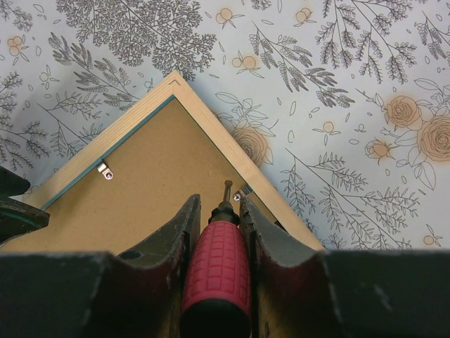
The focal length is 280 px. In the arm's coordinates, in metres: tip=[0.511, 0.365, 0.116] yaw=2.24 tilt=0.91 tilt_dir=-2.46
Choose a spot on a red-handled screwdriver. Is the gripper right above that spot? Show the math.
Red-handled screwdriver: pixel (216, 303)
Where the gripper would land: (219, 202)
Offset right in the picture ≈ 0.000 m
Offset up in the picture ≈ -0.022 m
Picture right, in the arm's axes = (cos(yaw), sin(yaw)) = (cos(2.24), sin(2.24)) = (-0.620, 0.784)
Picture up, in the arm's axes = (-sin(yaw), cos(yaw)) = (-0.784, -0.620)
Move = offset right · picture right + offset up · picture up = 0.000 · (-0.620, 0.784) + (-0.022) · (-0.784, -0.620) = (0.017, 0.014) m
Goal = tip + move = (0.511, 0.365) + (0.017, 0.014) = (0.528, 0.379) m
Length of the move = √(0.017² + 0.014²) = 0.022 m
Lined up (within 0.02 m)? 0.022 ≥ 0.02, so no
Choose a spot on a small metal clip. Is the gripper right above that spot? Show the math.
Small metal clip: pixel (102, 168)
Where the gripper would land: (219, 202)
Offset right in the picture ≈ -0.105 m
Offset up in the picture ≈ 0.022 m
Picture right, in the arm's axes = (cos(yaw), sin(yaw)) = (cos(2.24), sin(2.24)) = (-0.620, 0.784)
Picture up, in the arm's axes = (-sin(yaw), cos(yaw)) = (-0.784, -0.620)
Move = offset right · picture right + offset up · picture up = -0.105 · (-0.620, 0.784) + 0.022 · (-0.784, -0.620) = (0.048, -0.096) m
Goal = tip + move = (0.511, 0.365) + (0.048, -0.096) = (0.559, 0.269) m
Length of the move = √(0.048² + (-0.096)²) = 0.107 m
Lined up (within 0.02 m)? 0.107 ≥ 0.02, so no
